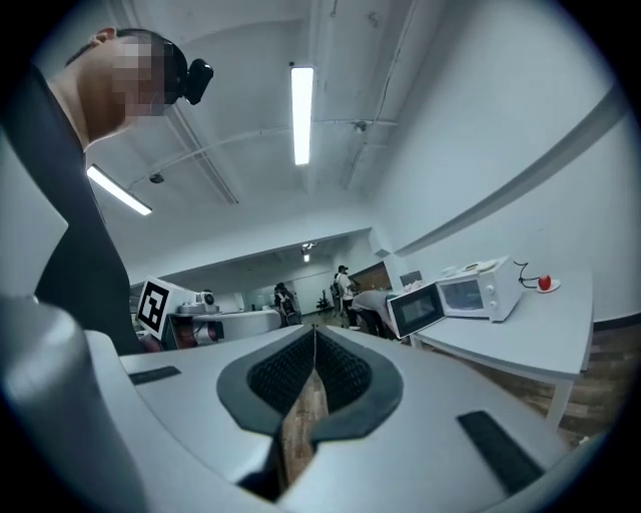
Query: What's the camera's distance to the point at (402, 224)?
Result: 243 cm
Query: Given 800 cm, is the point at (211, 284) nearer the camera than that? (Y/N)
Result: Y
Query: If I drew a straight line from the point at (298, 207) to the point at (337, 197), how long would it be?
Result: 88 cm
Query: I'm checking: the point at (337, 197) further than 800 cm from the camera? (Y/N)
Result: N
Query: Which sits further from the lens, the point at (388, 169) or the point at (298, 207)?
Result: The point at (298, 207)
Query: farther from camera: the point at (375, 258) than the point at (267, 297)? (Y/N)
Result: N
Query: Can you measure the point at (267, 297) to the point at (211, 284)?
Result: 204 cm
